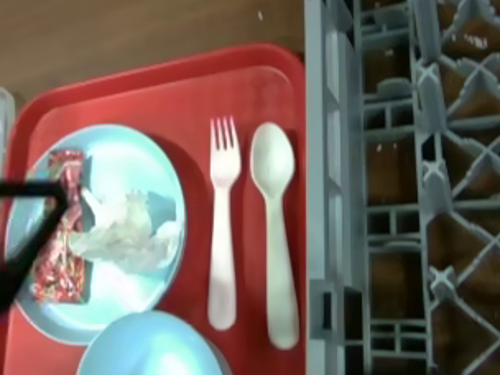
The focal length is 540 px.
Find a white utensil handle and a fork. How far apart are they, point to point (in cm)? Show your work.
White utensil handle: at (221, 267), depth ~ 39.0 cm
Fork: at (226, 158), depth ~ 41.0 cm
Difference across the image ~ 8.1 cm
Depth difference = 41.0 - 39.0 = 2.0 cm
Total distance = sqrt(difference across the image**2 + depth difference**2) = sqrt(8.1**2 + 2.0**2) = 8.3 cm
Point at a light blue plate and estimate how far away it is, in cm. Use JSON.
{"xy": [127, 160], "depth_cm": 46.1}
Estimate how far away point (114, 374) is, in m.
0.396
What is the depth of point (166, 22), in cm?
48.6
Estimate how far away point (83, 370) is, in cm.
38.1
